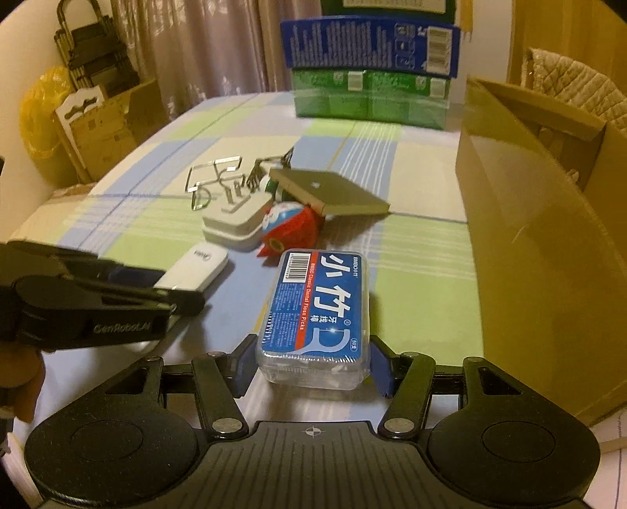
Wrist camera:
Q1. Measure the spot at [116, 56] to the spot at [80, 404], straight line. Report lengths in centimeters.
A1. 216.9 centimeters.

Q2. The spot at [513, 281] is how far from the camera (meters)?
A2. 0.139 meters.

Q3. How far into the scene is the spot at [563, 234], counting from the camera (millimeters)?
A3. 86 millimeters.

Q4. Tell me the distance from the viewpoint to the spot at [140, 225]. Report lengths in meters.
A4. 0.311 meters.

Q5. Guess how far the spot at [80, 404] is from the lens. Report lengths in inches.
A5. 2.0 inches.

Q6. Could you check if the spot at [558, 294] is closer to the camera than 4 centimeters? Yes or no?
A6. No.

